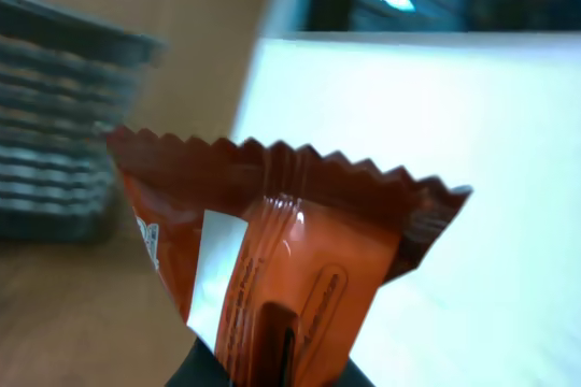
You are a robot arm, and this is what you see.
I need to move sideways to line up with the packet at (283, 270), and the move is 0.2 inches right.
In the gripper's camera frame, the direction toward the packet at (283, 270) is up.
